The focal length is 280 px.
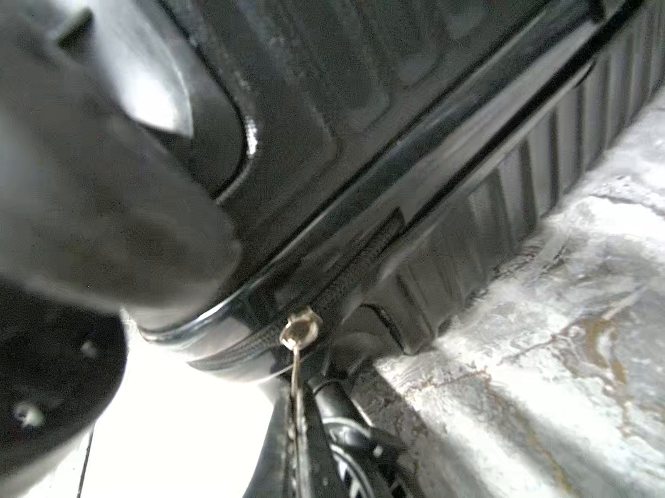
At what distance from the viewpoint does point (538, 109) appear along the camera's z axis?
11.4cm

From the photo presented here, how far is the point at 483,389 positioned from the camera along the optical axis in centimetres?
14.5

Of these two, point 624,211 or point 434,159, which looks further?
point 624,211

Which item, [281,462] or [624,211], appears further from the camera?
[624,211]

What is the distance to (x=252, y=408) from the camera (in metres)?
0.20

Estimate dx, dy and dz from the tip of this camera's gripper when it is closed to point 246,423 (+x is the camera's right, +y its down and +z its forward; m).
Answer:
(-0.052, 0.067, 0.100)

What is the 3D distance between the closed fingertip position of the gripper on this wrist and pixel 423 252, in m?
0.08

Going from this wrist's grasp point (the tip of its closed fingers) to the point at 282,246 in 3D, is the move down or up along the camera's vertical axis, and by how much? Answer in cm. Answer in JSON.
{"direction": "up", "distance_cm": 5.1}

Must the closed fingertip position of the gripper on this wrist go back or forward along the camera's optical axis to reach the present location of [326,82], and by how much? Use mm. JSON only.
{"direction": "back", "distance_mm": 22}

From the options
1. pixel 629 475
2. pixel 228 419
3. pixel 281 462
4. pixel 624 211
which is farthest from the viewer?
pixel 228 419

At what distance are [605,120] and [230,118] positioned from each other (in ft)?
0.64

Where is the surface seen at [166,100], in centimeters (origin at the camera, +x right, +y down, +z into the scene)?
(-3.9, -3.3, 6.1)

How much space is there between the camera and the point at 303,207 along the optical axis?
87 millimetres

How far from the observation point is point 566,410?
12.8 cm

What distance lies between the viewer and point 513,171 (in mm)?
134

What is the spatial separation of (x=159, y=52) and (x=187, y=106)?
0.01 metres

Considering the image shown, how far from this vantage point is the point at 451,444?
0.449ft

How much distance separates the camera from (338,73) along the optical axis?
7.4cm

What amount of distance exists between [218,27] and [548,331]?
178 millimetres

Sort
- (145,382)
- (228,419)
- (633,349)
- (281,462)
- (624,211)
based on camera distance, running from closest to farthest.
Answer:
(281,462) → (633,349) → (624,211) → (228,419) → (145,382)

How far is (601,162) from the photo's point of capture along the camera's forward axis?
0.20 metres

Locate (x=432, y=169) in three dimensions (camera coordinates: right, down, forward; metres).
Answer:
(0.033, -0.025, 0.099)

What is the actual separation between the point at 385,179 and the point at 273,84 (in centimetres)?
4.4

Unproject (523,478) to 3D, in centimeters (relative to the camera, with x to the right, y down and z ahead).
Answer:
(7.4, 8.4, 12.0)

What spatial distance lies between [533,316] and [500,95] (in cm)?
11.0

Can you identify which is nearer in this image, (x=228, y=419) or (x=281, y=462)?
(x=281, y=462)

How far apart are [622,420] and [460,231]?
8.7 cm
